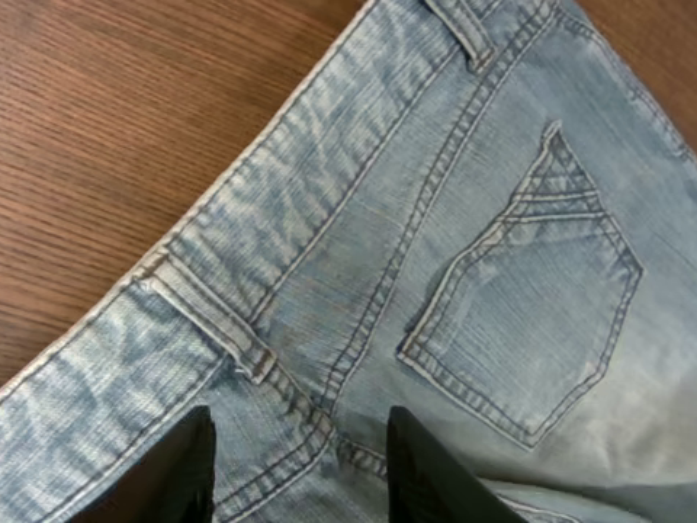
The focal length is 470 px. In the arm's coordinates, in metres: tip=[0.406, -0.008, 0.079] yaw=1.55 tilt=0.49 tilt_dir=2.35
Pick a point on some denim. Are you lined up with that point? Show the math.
Denim: at (459, 254)
Spot straight below the gripper: (222, 331)
Error right in the image ≈ 0.112 m
Error up in the image ≈ 0.024 m
Image right, in the arm's axes = (cos(yaw), sin(yaw)) = (cos(1.55), sin(1.55)) = (0.021, 1.000)
Image up, in the arm's axes = (-sin(yaw), cos(yaw)) = (-1.000, 0.021)
Move = error right × image right + error up × image up = 0.112 × (0.021, 1.000) + 0.024 × (-1.000, 0.021) = (-0.022, 0.113) m
New position = tip + move = (0.406, -0.008) + (-0.022, 0.113) = (0.384, 0.105) m
Distance to move = √((-0.022)² + 0.113²) = 0.115 m
Lined up (within 0.02 m)? 0.115 ≥ 0.02, so no
